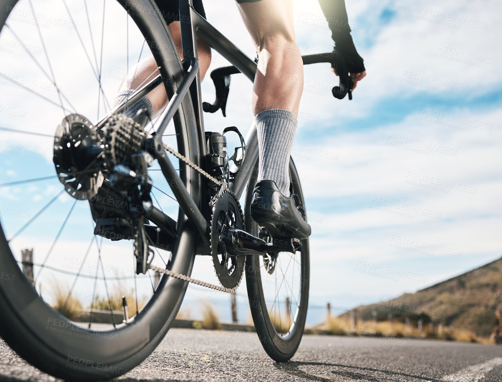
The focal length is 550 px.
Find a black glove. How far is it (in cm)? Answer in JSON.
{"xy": [350, 54], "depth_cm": 151.0}
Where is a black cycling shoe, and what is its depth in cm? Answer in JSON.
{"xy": [278, 211], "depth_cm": 112.1}
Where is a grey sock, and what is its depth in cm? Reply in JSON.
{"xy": [275, 146], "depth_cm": 117.4}
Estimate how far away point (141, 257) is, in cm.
90.9
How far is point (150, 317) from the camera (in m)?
0.965
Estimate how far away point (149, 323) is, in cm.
96.1
